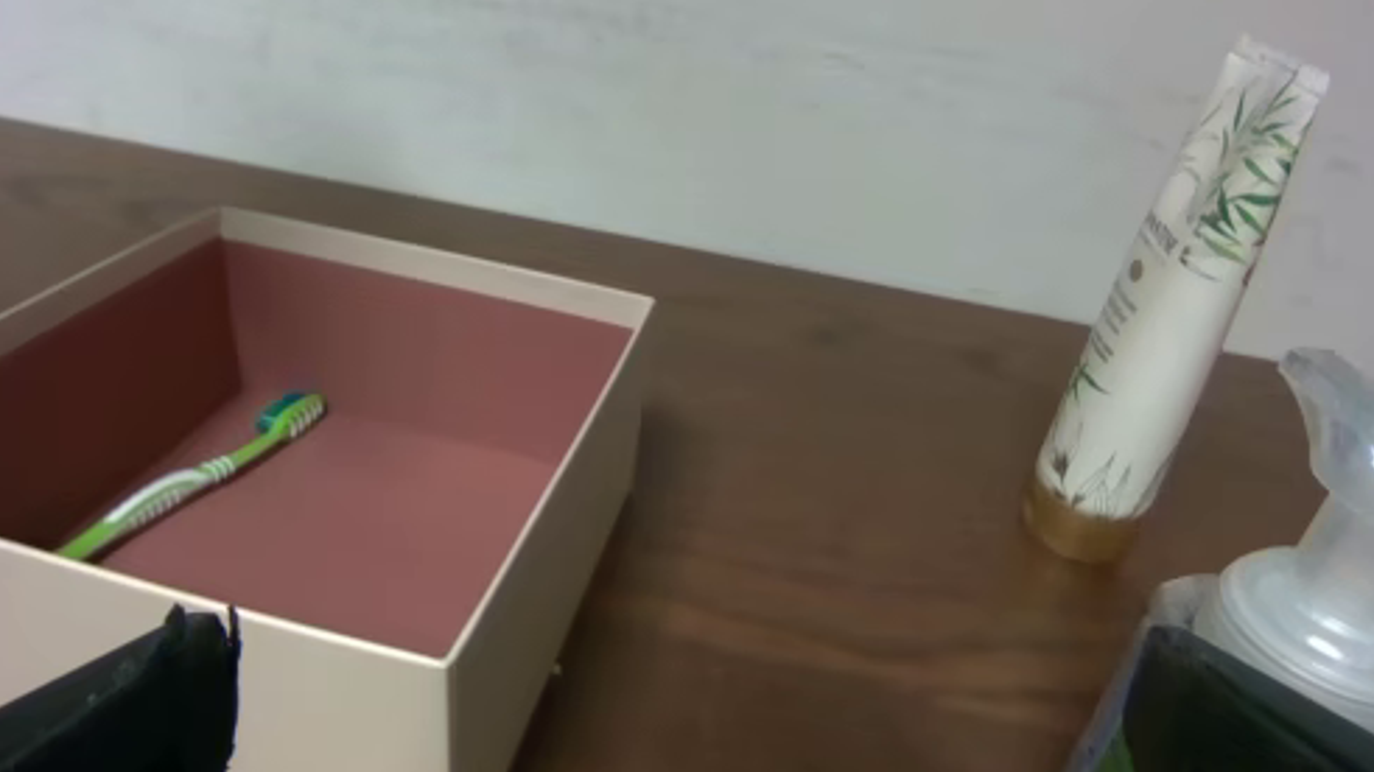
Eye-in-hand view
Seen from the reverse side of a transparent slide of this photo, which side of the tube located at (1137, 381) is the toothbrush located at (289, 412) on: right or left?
right
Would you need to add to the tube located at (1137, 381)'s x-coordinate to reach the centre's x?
no
